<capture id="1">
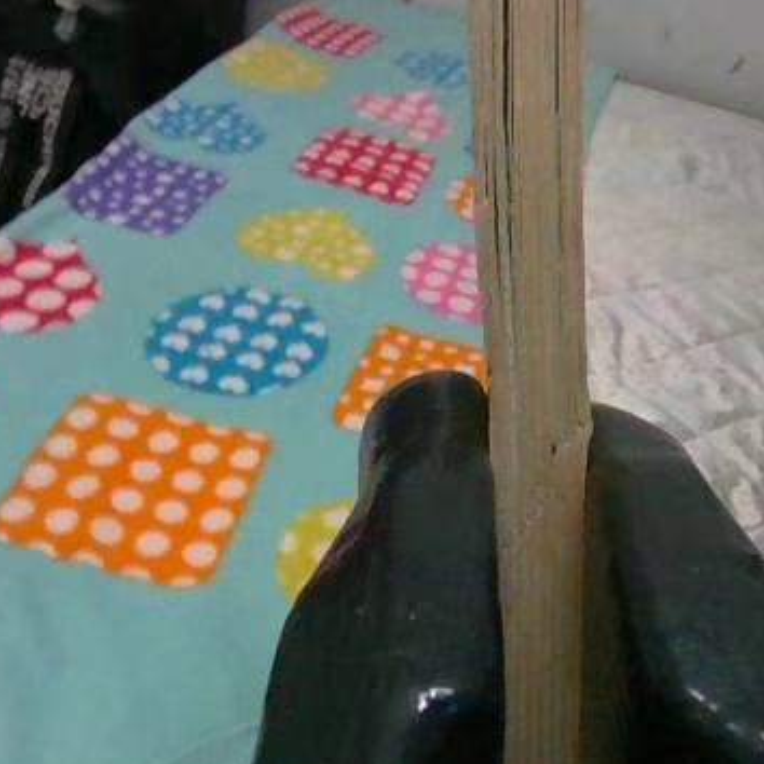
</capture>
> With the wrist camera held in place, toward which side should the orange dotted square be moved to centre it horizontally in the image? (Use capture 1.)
right
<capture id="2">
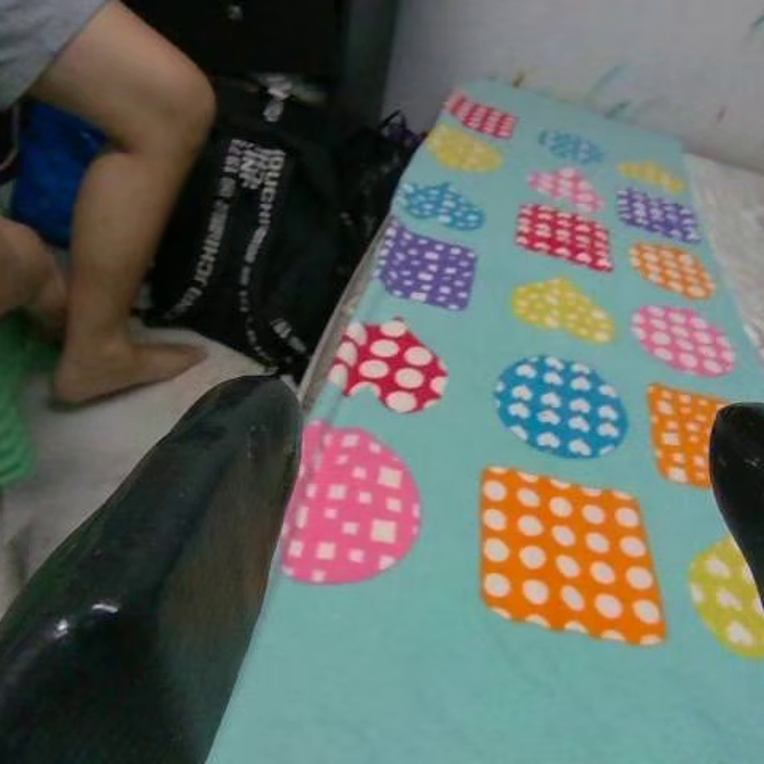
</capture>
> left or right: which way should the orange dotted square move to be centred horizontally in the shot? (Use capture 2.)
left
